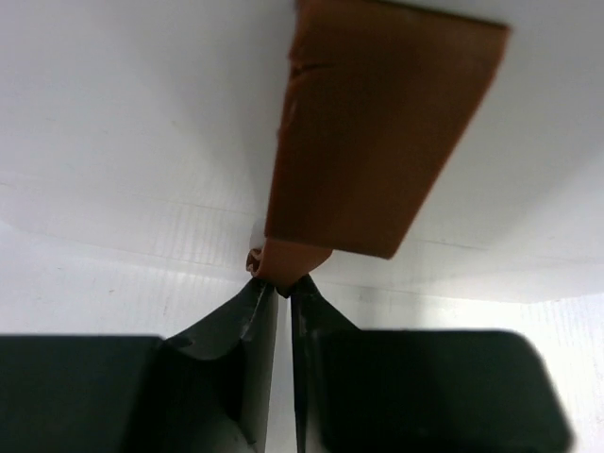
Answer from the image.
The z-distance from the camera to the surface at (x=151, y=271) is 151mm.
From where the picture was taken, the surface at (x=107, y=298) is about 145mm away.
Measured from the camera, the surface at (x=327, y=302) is 103mm away.
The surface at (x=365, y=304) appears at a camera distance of 158mm.
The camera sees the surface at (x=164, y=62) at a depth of 69mm.
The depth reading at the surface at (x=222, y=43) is 64mm.
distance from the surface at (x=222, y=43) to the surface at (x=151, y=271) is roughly 111mm
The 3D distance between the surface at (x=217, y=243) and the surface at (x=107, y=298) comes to 52mm.
